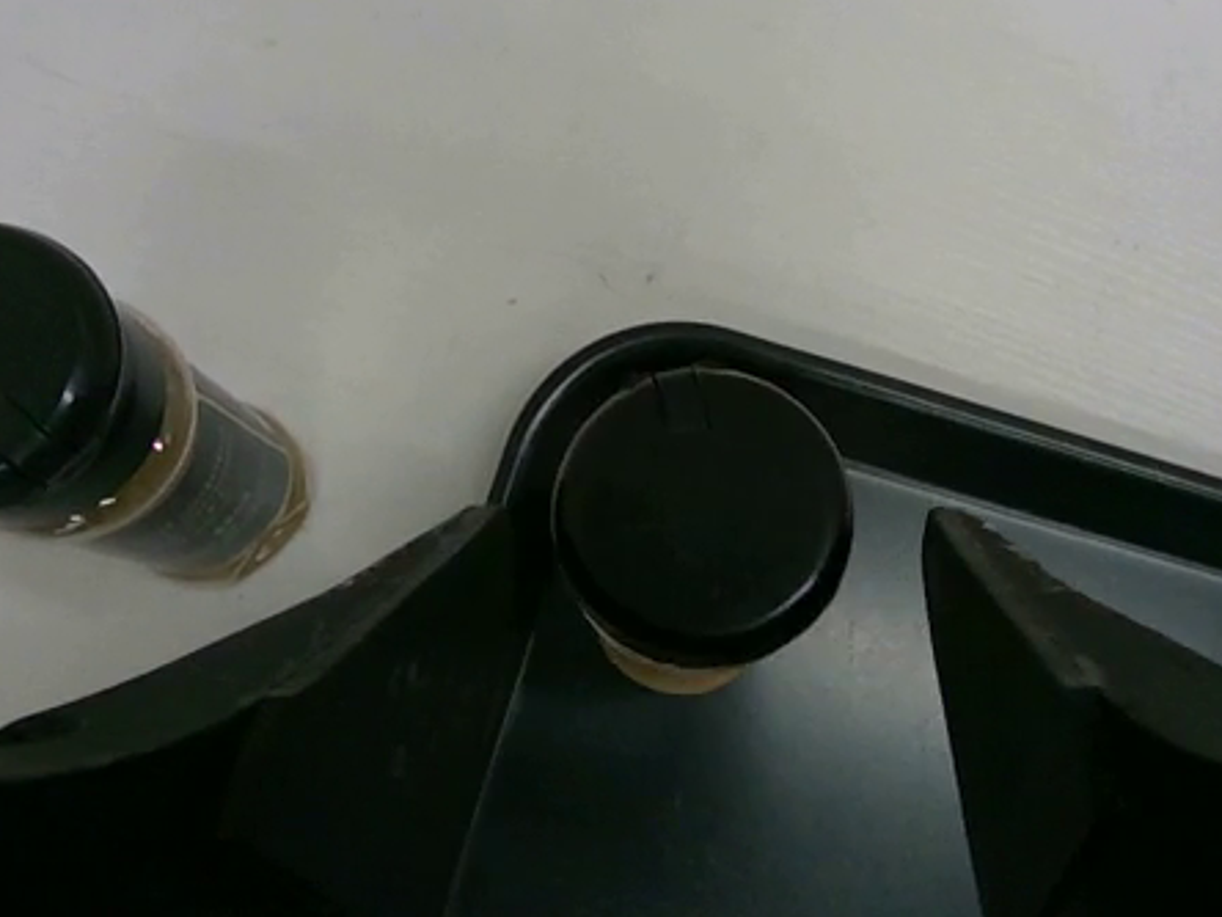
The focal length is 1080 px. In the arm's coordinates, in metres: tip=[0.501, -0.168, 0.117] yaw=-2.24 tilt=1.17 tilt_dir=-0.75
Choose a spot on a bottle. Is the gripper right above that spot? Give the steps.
Bottle: pixel (48, 414)
Where the gripper would land: (713, 533)
Offset right in the picture ≈ -0.088 m
Offset up in the picture ≈ 0.013 m
Picture right, in the arm's axes = (cos(yaw), sin(yaw)) = (cos(-2.24), sin(-2.24)) = (-0.620, -0.784)
Picture up, in the arm's axes = (-sin(yaw), cos(yaw)) = (0.784, -0.620)
Move = offset right * picture right + offset up * picture up = -0.088 * (-0.620, -0.784) + 0.013 * (0.784, -0.620) = (0.065, 0.061) m
New position = tip + move = (0.501, -0.168) + (0.065, 0.061) = (0.566, -0.107) m
Length of the move = sqrt(0.065^2 + 0.061^2) = 0.089 m
Lined up (within 0.02 m)? 0.089 >= 0.02, so no
